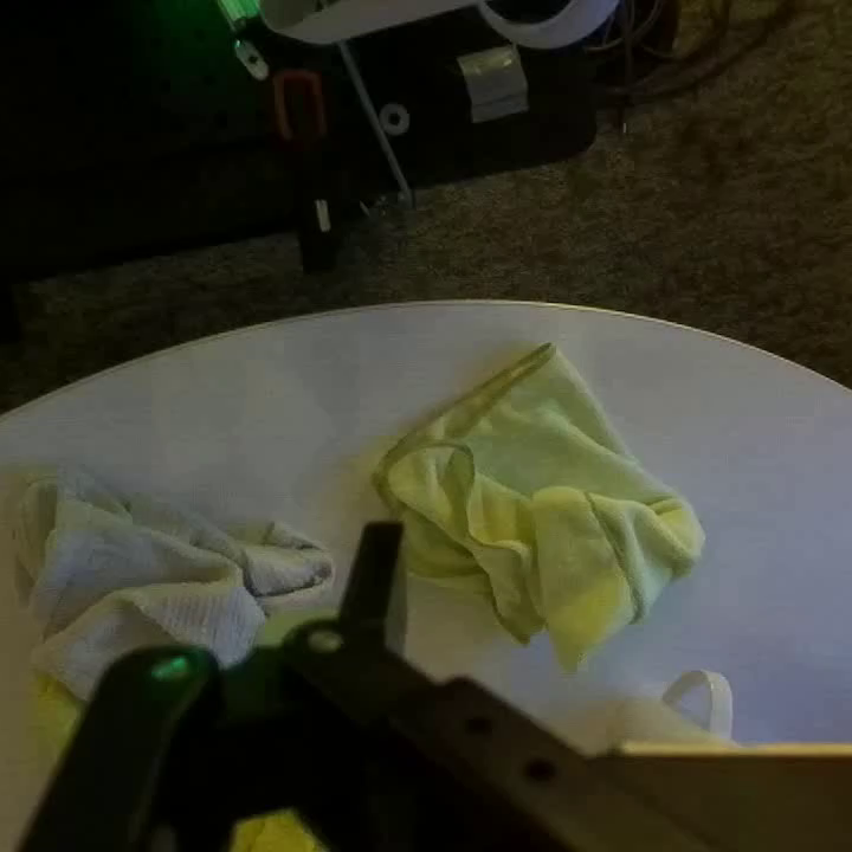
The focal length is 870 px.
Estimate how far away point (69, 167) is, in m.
0.509
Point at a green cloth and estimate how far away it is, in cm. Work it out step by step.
Position in the image: (544, 510)
Endpoints: (440, 409), (622, 628)
Size in the image = sqrt((622 - 440)**2 + (628 - 409)**2) = 285 px
Actual size ~ 19.3 cm
Depth = focal length * actual size / size in the image = 870 * 19.3 / 285 = 58.9 cm
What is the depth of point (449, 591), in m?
0.626
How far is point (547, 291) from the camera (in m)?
1.375
